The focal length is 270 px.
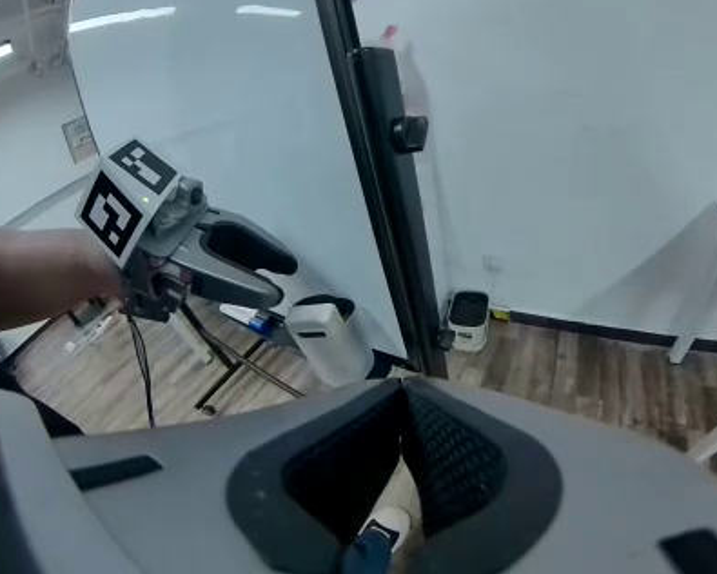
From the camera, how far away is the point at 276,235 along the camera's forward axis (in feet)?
1.055

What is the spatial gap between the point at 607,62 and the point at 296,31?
3.095 ft

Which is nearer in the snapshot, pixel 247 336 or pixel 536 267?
pixel 536 267

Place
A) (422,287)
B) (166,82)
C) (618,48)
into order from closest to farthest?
(422,287), (166,82), (618,48)

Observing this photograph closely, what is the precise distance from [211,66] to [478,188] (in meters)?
0.978

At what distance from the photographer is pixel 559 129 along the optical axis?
2.137ft

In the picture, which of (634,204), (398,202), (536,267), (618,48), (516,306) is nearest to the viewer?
(398,202)

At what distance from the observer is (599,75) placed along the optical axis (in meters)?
0.474

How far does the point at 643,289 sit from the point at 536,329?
0.532 metres

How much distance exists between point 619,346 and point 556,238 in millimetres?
660

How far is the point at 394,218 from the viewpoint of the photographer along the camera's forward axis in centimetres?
19.5

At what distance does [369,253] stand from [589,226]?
3.277 feet

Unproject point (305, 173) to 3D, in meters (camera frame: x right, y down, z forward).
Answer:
(-0.050, -0.101, 0.234)

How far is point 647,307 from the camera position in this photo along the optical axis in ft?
2.596

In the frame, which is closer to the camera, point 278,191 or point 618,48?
point 278,191

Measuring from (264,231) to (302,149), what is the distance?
0.363 ft

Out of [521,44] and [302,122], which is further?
[521,44]

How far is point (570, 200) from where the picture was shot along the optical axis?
0.768 meters

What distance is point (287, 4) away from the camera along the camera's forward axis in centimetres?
13.6

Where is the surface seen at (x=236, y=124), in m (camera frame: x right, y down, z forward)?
(-0.129, -0.160, 0.242)

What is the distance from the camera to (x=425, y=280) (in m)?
0.235

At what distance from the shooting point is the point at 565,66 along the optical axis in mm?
520

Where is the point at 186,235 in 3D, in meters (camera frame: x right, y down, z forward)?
(-0.160, -0.043, 0.233)
